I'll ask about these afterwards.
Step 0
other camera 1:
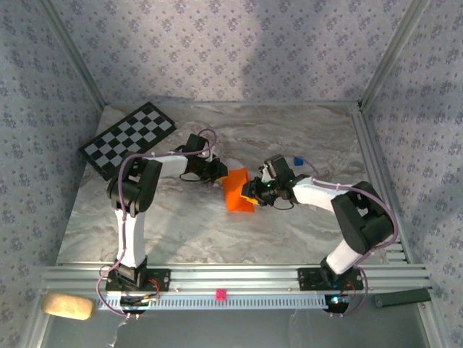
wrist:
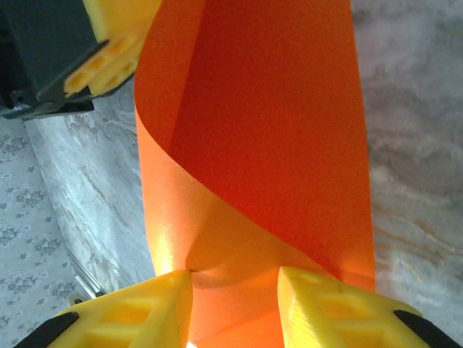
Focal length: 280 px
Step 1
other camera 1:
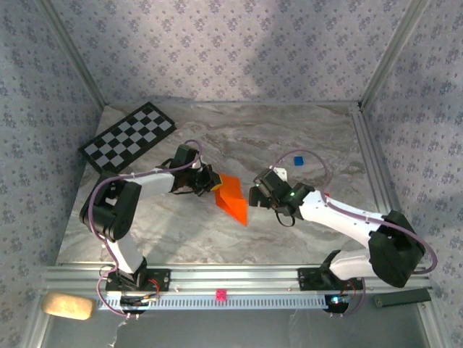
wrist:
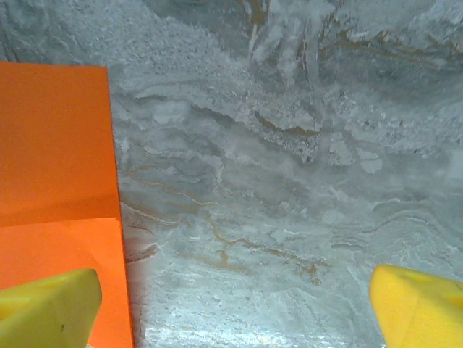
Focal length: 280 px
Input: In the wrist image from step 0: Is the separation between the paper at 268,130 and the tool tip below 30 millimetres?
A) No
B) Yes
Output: A
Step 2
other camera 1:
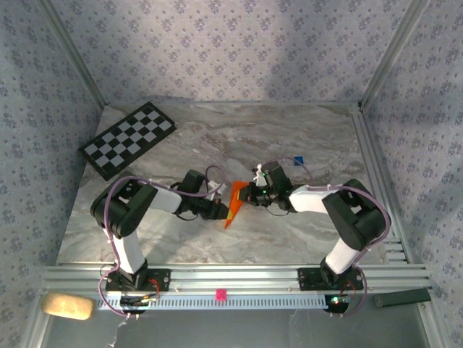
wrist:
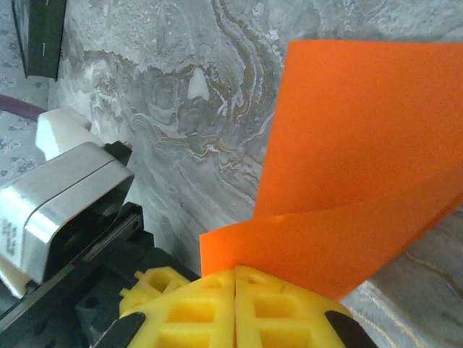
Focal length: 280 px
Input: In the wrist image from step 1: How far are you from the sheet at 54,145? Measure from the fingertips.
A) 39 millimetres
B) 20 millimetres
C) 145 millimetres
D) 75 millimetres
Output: C
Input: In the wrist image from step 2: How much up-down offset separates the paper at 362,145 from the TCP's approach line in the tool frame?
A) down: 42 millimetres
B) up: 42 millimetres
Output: B
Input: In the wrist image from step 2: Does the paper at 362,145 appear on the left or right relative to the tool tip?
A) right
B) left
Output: A
